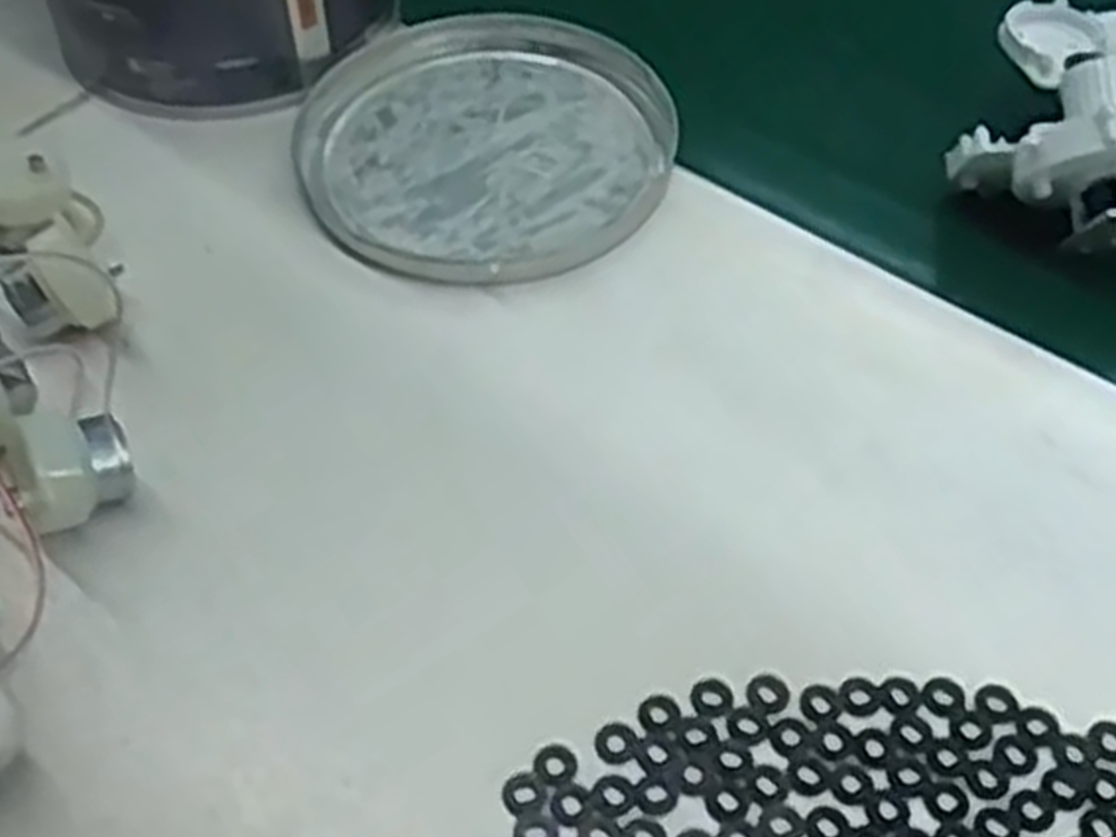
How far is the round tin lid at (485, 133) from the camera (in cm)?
47.0
